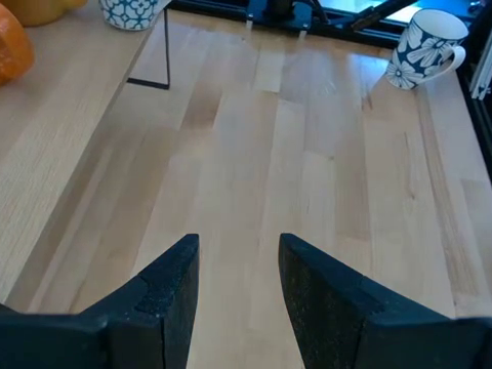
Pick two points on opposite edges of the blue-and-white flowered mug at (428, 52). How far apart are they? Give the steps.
Real span ~ 9.8 cm
Edges: (400, 38), (456, 67)
Span in the image = sqrt((456 - 400)**2 + (67 - 38)**2) = 63 px
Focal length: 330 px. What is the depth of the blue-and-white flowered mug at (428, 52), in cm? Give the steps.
Depth = focal length * real span / span in the image = 330 * 9.8 / 63 = 51.3 cm
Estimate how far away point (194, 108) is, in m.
0.533
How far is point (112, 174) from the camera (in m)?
0.456
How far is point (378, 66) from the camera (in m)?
0.622
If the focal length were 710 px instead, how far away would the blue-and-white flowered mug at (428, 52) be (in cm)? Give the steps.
Depth = focal length * real span / span in the image = 710 * 9.8 / 63 = 110.4 cm
